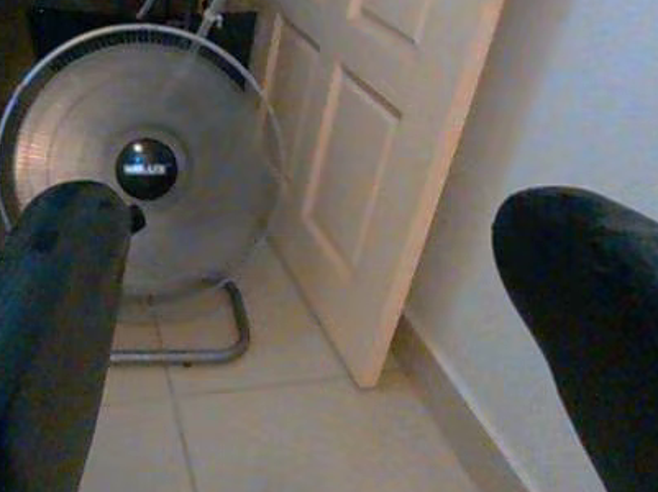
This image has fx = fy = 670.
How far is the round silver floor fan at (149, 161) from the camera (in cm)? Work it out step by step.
Real span ≈ 42.8 cm
Edge pixels: (4, 109), (275, 207)
Span in pixels = √((275 - 4)² + (207 - 109)²) = 288 px
Distance = focal length · real span / span in pixels = 670 · 42.8 / 288 = 99.6 cm
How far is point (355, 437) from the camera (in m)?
1.008
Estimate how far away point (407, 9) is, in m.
0.949
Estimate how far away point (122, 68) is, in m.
0.988
